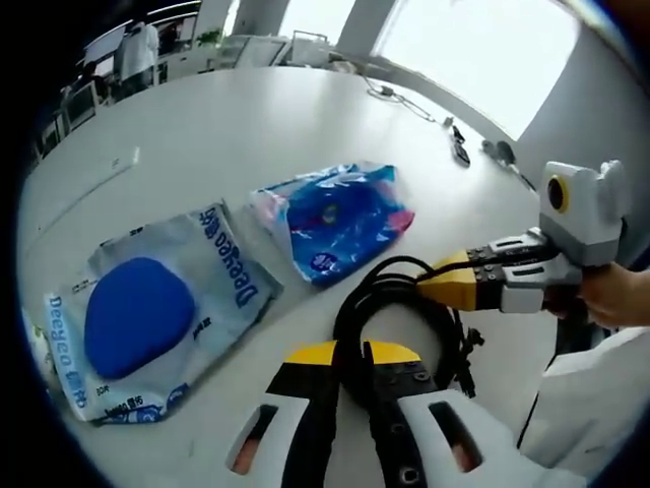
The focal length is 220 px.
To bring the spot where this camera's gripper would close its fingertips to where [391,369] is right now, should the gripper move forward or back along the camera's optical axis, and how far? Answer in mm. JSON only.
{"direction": "back", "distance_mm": 50}

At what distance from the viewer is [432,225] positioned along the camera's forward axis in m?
0.24

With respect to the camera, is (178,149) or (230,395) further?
(178,149)

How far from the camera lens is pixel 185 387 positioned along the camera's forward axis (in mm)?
78

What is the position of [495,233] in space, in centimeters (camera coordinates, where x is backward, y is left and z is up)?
(-29.8, -25.0, 2.9)

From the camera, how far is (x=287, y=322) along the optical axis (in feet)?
0.43

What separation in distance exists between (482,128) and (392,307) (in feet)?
6.41

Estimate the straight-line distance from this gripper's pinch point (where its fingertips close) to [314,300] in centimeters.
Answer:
3.4

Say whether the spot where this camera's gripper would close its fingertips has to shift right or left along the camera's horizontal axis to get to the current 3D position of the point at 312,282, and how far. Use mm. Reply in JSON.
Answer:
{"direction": "left", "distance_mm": 20}

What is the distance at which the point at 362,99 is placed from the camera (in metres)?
0.51

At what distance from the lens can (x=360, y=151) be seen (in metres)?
0.29

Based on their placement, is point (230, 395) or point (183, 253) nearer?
point (230, 395)

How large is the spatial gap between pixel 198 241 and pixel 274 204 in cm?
6.6

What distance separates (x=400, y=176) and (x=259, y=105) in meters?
0.29

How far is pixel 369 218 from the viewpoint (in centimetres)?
19.2

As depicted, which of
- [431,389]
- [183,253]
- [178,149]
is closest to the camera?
[431,389]

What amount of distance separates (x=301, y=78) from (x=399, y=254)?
0.66 metres

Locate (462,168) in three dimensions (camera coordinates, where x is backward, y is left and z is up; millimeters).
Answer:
(-421, -270, 191)

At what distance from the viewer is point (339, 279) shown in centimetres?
16.3

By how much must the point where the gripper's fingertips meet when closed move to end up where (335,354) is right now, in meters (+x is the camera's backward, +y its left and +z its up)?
(0.029, 0.002, 0.001)

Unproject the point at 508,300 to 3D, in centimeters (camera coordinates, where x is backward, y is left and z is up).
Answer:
(-11.2, -10.9, -3.3)

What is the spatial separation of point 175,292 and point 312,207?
11.4 cm

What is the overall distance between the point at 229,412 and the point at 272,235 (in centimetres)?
12.8

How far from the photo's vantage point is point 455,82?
51.46 inches

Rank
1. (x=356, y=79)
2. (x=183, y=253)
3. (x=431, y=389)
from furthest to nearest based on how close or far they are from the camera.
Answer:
1. (x=356, y=79)
2. (x=183, y=253)
3. (x=431, y=389)

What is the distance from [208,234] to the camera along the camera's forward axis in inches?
5.39
